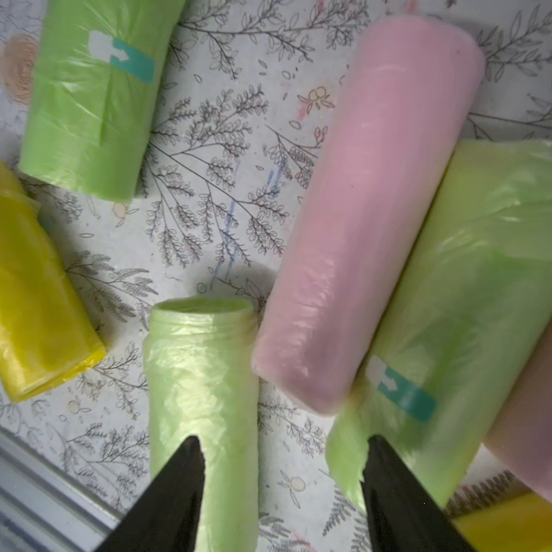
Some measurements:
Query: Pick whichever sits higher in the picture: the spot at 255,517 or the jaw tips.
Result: the jaw tips
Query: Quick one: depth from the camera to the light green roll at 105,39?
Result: 0.136 m
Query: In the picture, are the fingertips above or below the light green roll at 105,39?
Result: below
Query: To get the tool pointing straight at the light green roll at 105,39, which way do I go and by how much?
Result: left by 0.080 m, then up by 0.114 m
